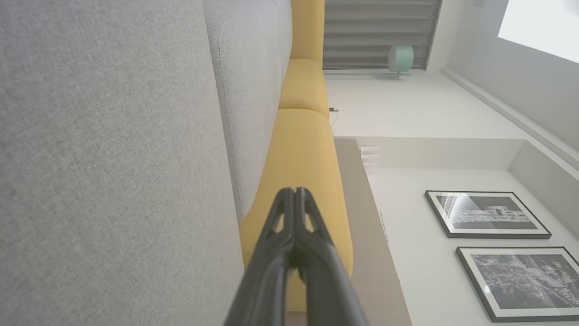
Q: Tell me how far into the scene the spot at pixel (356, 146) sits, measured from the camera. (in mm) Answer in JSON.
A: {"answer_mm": 1989}
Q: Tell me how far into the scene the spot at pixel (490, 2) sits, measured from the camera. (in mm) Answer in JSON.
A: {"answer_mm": 2852}
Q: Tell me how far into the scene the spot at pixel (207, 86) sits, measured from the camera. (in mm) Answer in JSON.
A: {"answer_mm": 372}
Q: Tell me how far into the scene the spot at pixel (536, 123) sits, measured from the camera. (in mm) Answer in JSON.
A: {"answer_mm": 2220}
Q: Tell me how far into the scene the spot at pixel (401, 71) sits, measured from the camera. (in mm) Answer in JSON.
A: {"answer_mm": 3243}
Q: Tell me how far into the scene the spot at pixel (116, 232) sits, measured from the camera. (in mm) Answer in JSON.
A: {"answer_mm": 186}
